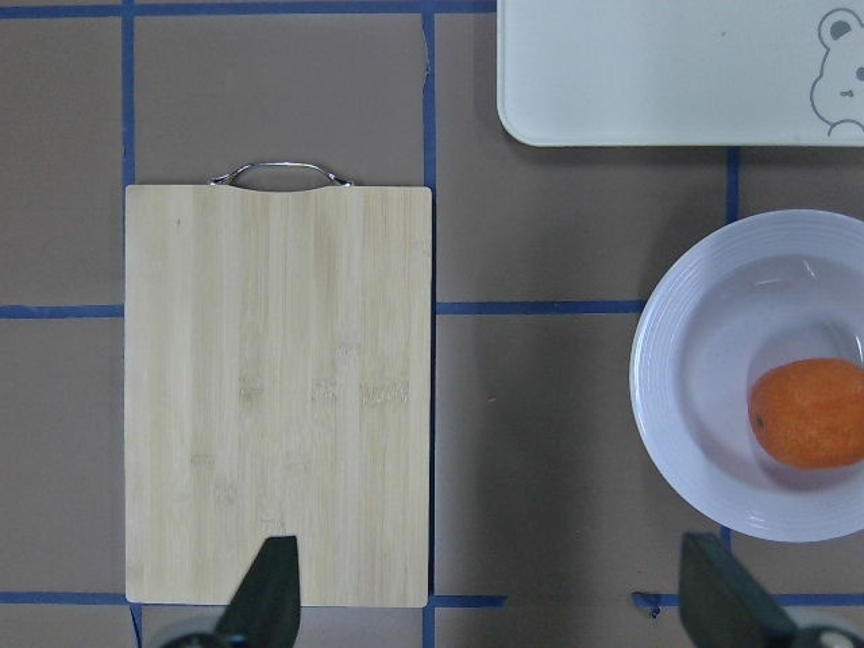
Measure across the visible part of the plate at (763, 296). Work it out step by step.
Physical span ≈ 24.3 cm
Opposite edges: (747, 218), (747, 533)
Apparent span = 533 − 218 = 315 px
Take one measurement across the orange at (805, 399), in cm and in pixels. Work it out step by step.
Physical span ≈ 7.8 cm
Opposite edges: (805, 361), (805, 467)
Apparent span = 467 − 361 = 106 px
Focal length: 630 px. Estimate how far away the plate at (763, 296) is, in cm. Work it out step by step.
Depth = focal length × physical span / apparent span = 630 × 24.3 / 315 = 48.6 cm
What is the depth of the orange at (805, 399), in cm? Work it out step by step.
Depth = focal length × physical span / apparent span = 630 × 7.8 / 106 = 46.4 cm
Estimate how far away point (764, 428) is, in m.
0.468
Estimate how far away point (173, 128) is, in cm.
49.6
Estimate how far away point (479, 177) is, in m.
0.496
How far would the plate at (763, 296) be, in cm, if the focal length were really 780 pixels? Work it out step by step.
Depth = focal length × physical span / apparent span = 780 × 24.3 / 315 = 60.2 cm
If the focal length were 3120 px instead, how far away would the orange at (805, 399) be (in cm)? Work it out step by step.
Depth = focal length × physical span / apparent span = 3120 × 7.8 / 106 = 229.6 cm
